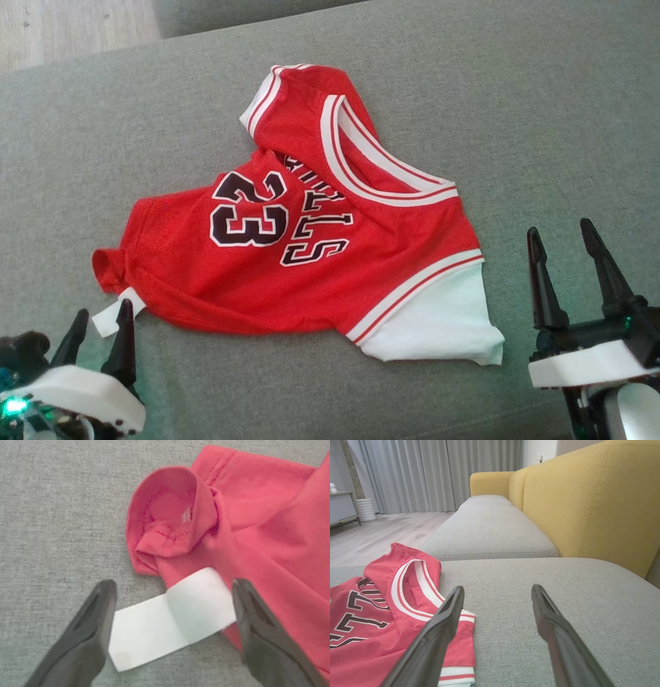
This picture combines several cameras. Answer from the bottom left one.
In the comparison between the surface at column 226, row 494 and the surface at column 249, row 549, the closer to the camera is the surface at column 249, row 549.
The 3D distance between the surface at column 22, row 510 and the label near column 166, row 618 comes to 3 inches.
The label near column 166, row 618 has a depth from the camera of 5 inches.
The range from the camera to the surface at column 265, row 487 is 7 inches.
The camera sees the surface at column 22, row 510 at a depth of 6 inches.
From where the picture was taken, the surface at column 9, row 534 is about 5 inches away.
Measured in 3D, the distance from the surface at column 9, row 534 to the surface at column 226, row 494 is 5 inches.
